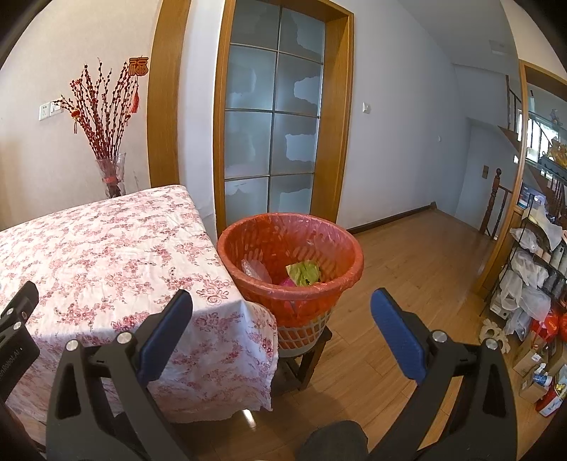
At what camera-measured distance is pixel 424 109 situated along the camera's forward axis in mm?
2019

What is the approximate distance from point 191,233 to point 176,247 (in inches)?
2.17

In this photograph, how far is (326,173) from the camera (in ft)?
5.821

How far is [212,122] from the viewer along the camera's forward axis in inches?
40.44

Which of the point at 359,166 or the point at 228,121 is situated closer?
the point at 228,121

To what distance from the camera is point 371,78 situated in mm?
1439

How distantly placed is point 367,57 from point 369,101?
0.431 m

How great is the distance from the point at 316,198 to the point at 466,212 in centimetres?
385.8

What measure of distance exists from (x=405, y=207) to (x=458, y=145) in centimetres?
246.9

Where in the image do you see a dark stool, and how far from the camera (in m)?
(301, 365), 0.681 m

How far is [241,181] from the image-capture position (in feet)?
5.265

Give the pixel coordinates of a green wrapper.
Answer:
(304,272)

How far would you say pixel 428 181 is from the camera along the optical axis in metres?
2.740

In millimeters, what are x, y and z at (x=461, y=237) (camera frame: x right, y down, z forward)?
(2536, 85, 2309)

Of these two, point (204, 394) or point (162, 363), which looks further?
point (204, 394)

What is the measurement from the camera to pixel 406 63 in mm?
1561

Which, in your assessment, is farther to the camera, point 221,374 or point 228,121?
point 228,121

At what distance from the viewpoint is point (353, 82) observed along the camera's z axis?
1373mm

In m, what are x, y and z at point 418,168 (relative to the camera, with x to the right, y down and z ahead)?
(1.826, -0.849, 2.415)
